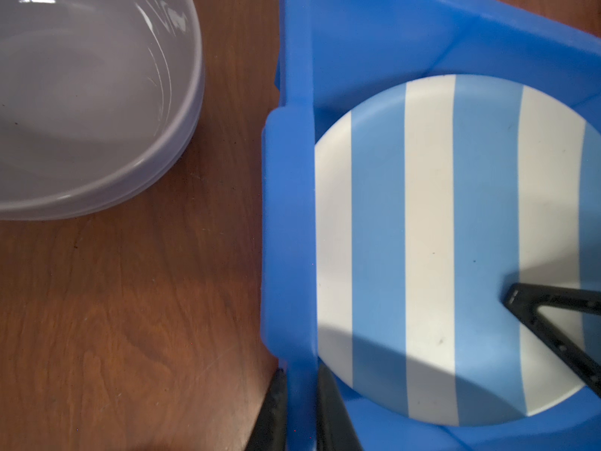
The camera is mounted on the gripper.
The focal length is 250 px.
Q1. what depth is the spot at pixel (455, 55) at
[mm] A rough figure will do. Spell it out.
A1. one hundred fifty-nine millimetres

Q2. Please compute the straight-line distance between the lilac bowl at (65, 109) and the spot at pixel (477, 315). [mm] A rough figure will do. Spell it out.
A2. two hundred seventy-nine millimetres

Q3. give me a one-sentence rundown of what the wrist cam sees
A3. A blue plastic bin holding a round blue-and-white striped item sits on a brown wood-grain surface next to a pale purple-grey bowl, with black gripper parts in view.

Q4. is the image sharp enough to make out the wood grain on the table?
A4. Yes, grain is visible

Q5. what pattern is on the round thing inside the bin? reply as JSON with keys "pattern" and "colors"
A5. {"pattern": "stripes", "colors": ["blue", "white"]}

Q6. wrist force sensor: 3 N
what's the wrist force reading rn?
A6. The wrist force sensor reads 3 N.

